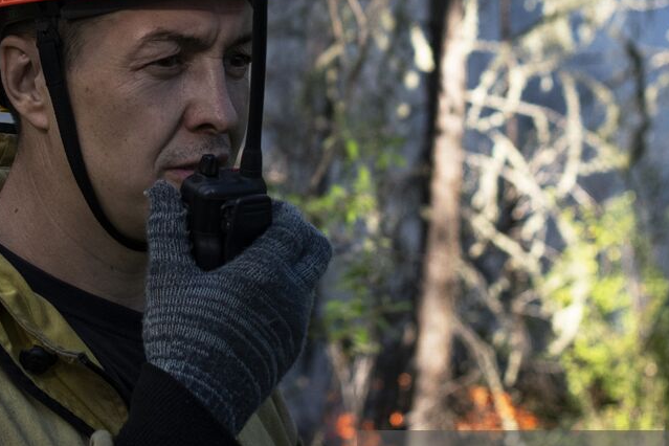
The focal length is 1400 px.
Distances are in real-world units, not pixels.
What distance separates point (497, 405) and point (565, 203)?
422cm

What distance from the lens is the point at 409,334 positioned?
11828 mm

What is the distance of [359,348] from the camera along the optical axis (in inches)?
312

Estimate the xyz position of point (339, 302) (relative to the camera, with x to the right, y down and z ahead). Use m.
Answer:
(0.03, 0.44, 7.77)

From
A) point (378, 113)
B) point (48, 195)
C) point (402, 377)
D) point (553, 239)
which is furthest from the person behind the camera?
point (553, 239)

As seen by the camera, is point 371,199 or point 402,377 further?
point 402,377

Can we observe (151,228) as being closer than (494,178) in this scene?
Yes

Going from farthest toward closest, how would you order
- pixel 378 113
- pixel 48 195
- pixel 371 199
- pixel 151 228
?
pixel 378 113
pixel 371 199
pixel 48 195
pixel 151 228

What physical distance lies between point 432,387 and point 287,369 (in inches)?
342

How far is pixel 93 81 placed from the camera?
86.5 inches

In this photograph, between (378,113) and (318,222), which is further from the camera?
(378,113)

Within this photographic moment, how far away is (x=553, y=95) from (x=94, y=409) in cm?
1712

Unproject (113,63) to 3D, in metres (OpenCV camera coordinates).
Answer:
(-0.35, -0.25, 2.20)

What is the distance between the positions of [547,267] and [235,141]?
13.3 meters

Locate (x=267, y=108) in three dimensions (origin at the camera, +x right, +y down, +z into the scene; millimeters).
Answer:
(-642, -1099, 13365)

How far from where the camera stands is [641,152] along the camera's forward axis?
10872mm

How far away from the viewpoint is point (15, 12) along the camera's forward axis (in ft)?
7.51

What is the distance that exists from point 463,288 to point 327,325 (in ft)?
14.3

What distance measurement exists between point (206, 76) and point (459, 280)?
914 cm

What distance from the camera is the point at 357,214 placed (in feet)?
24.3

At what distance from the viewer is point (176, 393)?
5.93 feet

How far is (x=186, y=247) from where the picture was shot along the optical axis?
1.93 m

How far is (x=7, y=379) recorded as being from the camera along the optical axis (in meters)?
2.03
